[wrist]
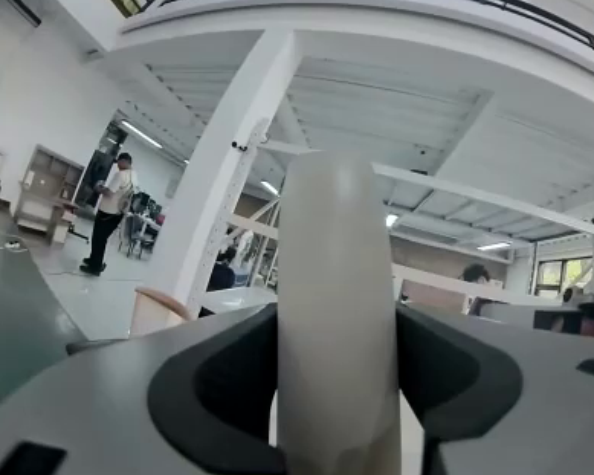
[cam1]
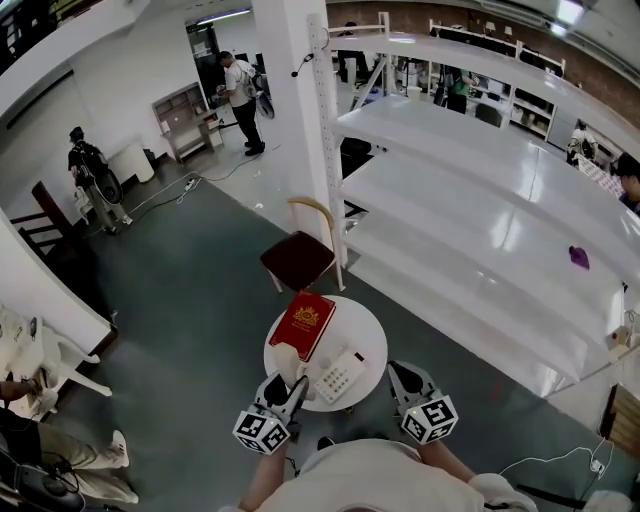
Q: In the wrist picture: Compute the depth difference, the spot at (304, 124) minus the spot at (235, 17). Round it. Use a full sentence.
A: The camera's distance to the spot at (304, 124) is greater than its distance to the spot at (235, 17) by 1.5 m.
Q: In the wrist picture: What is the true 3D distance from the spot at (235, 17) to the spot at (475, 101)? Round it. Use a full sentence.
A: The distance from the spot at (235, 17) to the spot at (475, 101) is 2.1 m.
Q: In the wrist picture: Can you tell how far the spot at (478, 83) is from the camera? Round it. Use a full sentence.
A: The spot at (478, 83) has a depth from the camera of 0.9 m.
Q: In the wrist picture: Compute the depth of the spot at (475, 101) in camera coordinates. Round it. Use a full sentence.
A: The distance from the camera to the spot at (475, 101) is 1.3 m.
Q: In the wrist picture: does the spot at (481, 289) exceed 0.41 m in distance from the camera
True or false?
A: True.
